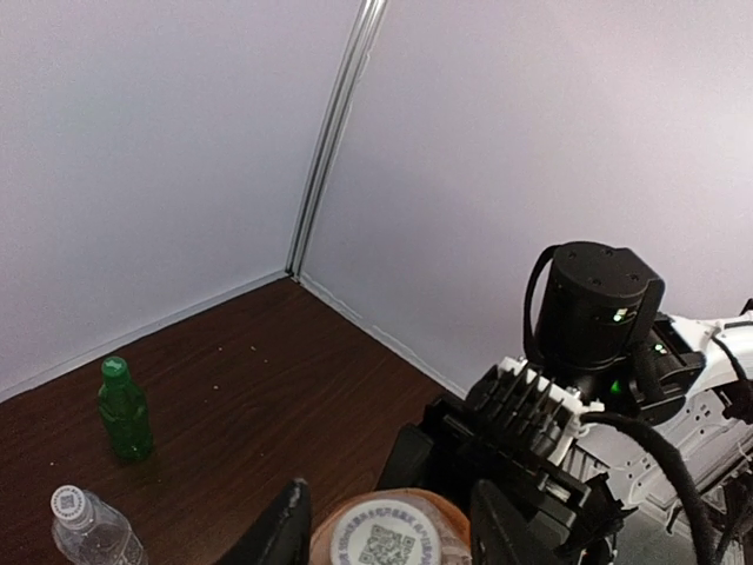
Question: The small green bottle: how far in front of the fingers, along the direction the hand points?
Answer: 0.211 meters forward.

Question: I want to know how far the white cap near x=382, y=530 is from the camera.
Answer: I'd estimate 0.085 meters.

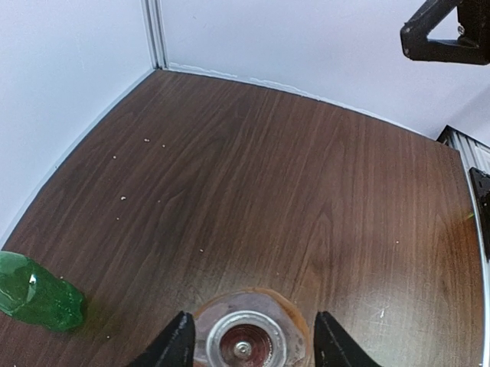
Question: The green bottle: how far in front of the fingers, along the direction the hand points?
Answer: 0.048 meters forward.

